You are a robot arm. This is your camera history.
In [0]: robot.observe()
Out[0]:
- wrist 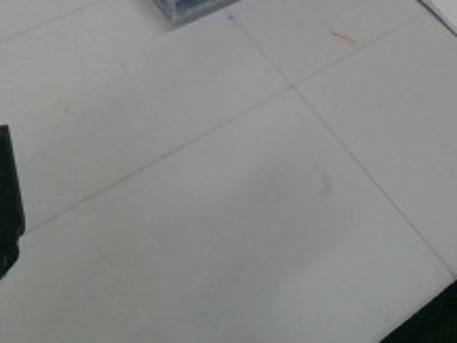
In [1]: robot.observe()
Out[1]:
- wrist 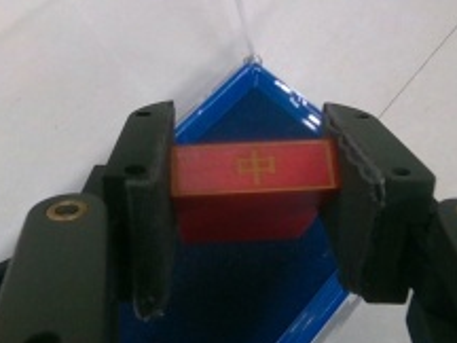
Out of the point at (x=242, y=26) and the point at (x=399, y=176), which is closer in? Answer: the point at (x=399, y=176)
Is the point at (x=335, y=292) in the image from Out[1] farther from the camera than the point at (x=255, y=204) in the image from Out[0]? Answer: no
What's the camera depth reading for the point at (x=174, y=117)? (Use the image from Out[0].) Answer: 8.0 inches
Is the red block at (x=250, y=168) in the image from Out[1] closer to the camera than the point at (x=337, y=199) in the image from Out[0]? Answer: yes
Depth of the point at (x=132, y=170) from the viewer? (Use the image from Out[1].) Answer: 3.2 inches
